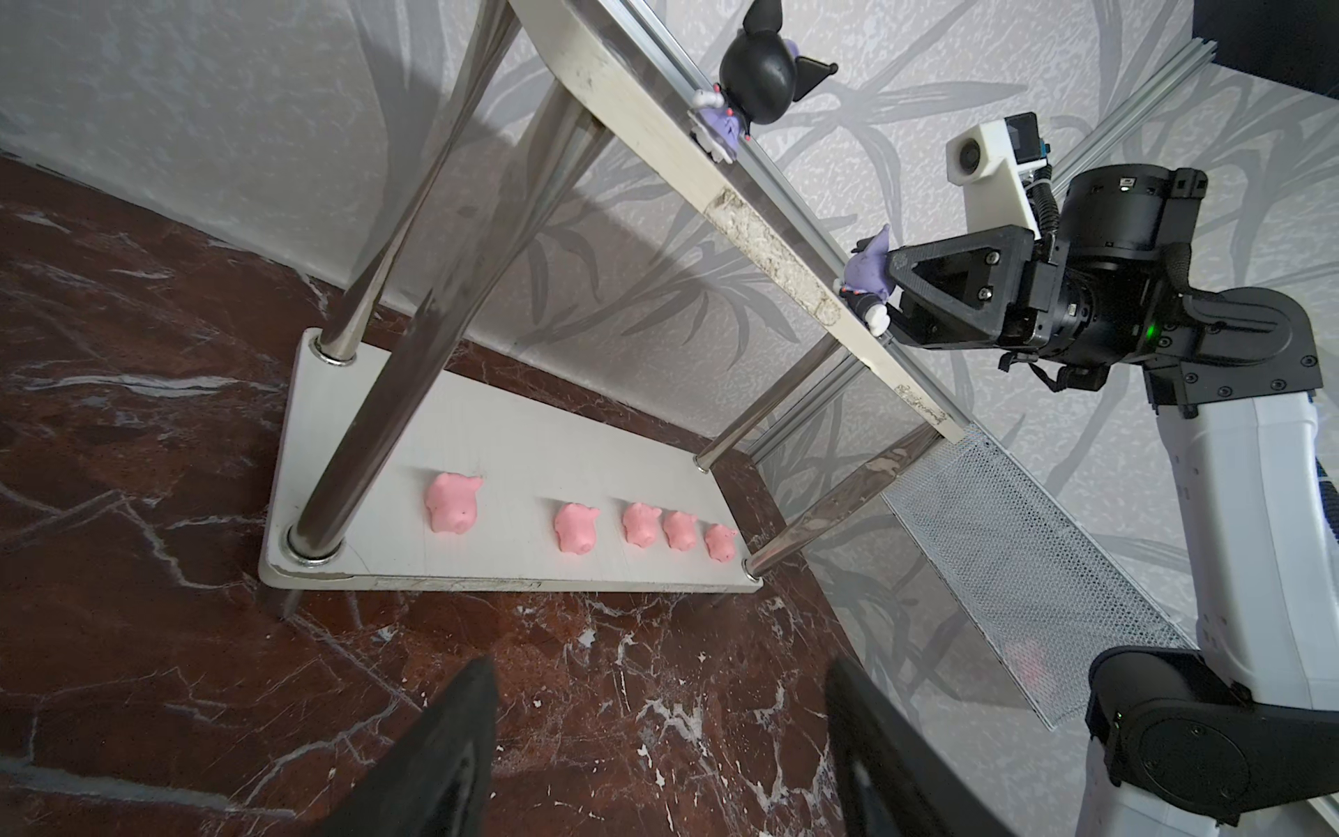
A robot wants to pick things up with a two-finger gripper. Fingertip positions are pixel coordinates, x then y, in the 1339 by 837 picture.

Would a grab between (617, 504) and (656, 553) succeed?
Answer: No

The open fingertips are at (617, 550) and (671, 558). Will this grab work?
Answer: No

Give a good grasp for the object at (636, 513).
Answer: [[610, 520], [661, 534]]

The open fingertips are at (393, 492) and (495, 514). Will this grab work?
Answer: Yes

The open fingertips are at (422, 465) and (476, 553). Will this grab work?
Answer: No

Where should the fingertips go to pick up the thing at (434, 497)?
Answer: [[393, 502], [496, 514]]

